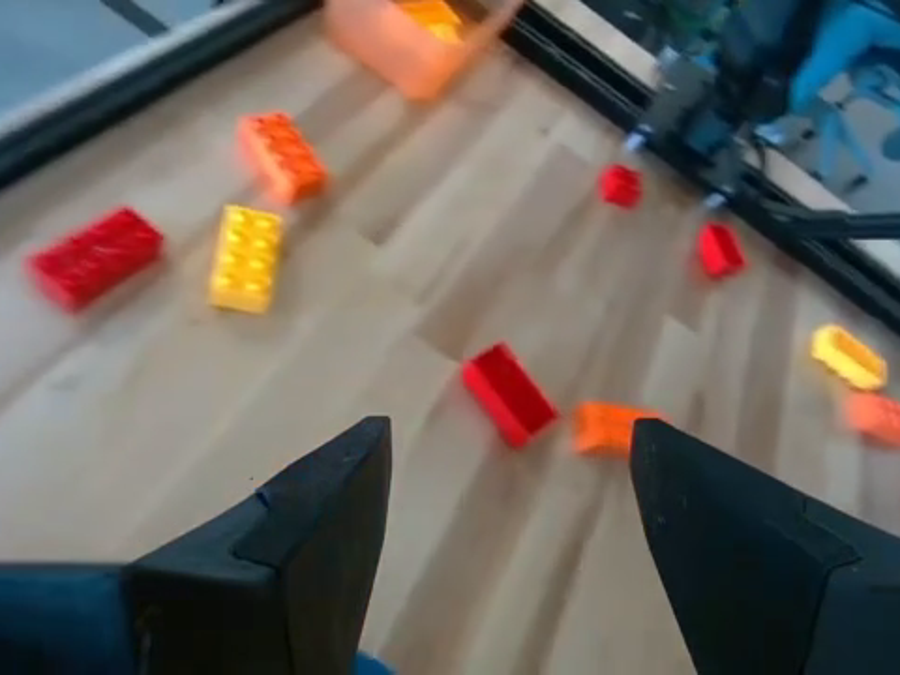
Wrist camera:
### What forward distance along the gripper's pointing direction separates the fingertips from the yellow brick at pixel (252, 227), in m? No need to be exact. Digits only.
0.28

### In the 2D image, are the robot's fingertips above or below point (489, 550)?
above

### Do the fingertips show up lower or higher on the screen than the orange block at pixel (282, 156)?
lower

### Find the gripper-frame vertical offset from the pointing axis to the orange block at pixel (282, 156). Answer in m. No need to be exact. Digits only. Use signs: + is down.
-0.03

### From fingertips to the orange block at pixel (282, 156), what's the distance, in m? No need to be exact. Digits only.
0.37

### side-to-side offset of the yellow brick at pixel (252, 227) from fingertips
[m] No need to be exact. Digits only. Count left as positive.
0.14

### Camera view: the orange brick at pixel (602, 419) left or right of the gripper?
right

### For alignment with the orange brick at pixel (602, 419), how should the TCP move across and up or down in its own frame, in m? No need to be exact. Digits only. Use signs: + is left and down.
(-0.08, 0.13)

